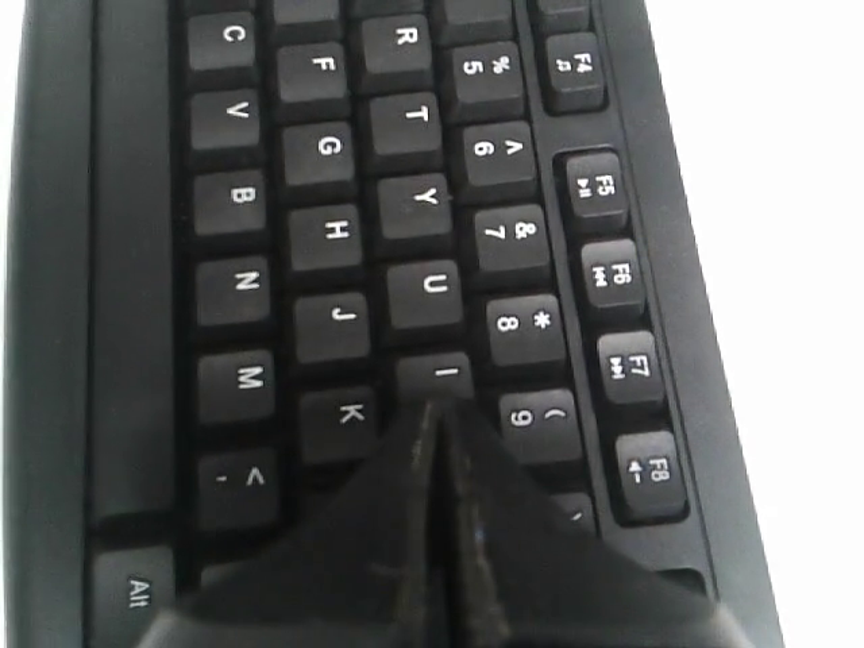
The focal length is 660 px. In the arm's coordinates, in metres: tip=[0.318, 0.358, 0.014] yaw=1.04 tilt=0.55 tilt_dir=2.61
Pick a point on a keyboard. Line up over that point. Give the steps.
Keyboard: pixel (326, 150)
Going straight down, the gripper lands at: (438, 482)
Gap right in the picture ≈ -0.024 m
Gap up in the picture ≈ 0.067 m
Picture right, in the arm's axes = (cos(yaw), sin(yaw)) = (cos(1.04), sin(1.04)) = (0.506, 0.862)
Picture up, in the arm's axes = (-sin(yaw), cos(yaw)) = (-0.862, 0.506)
Move = gap right · picture right + gap up · picture up = -0.024 · (0.506, 0.862) + 0.067 · (-0.862, 0.506) = (-0.070, 0.013) m
Target = tip + move = (0.318, 0.358) + (-0.070, 0.013) = (0.248, 0.371) m
Distance to move = √((-0.070)² + 0.013²) = 0.071 m
Already lined up (within 0.02 m)? 0.071 ≥ 0.02, so no
